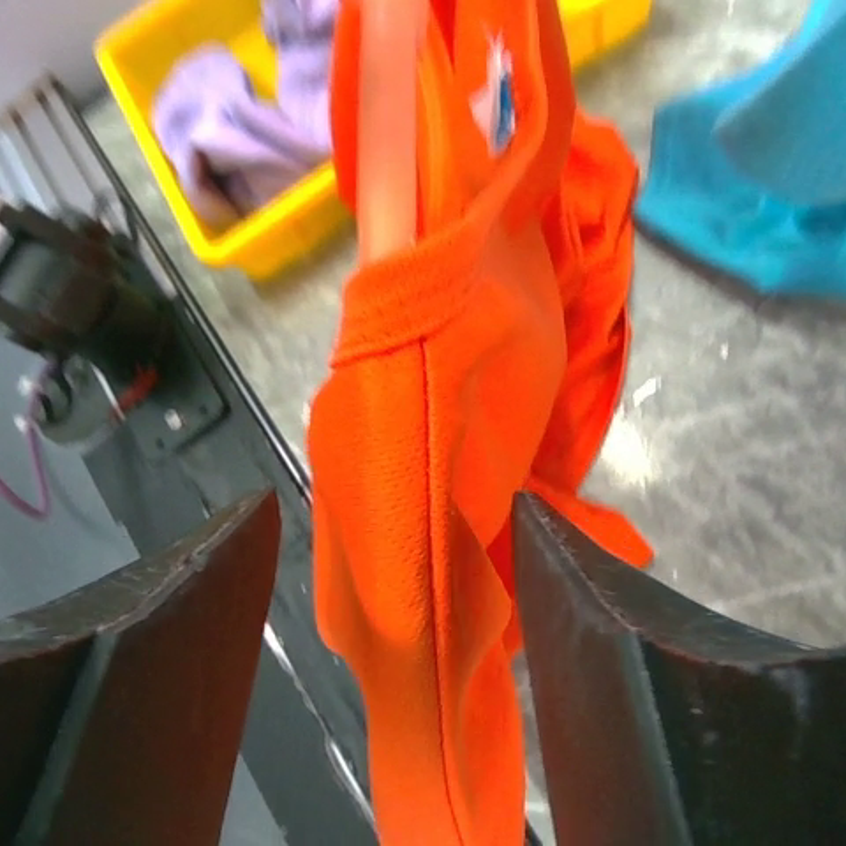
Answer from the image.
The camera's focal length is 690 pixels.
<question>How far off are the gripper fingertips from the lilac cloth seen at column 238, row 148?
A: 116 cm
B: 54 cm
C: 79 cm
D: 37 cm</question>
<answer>D</answer>
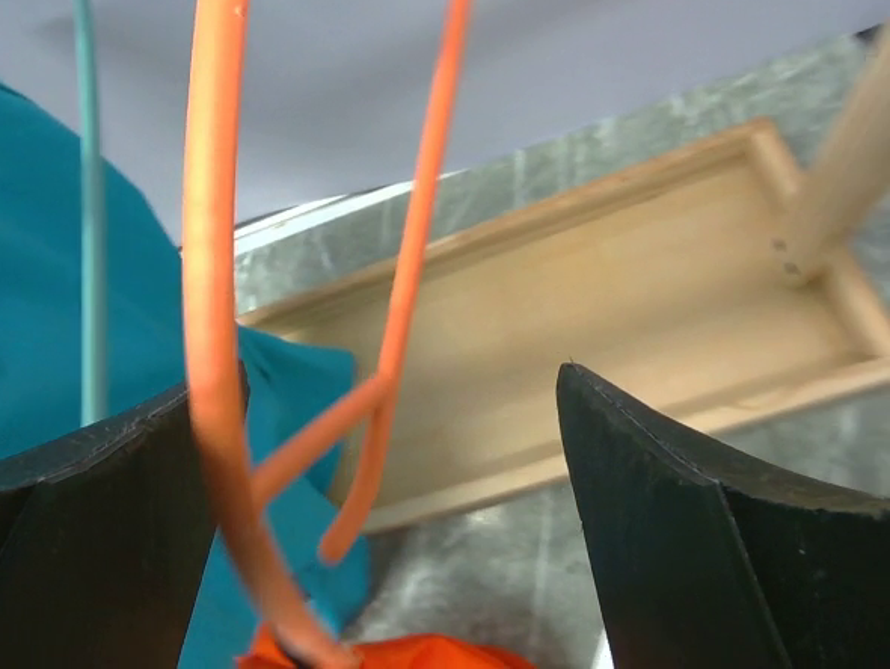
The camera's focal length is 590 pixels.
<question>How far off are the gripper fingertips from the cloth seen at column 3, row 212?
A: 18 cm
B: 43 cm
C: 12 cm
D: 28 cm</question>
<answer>D</answer>
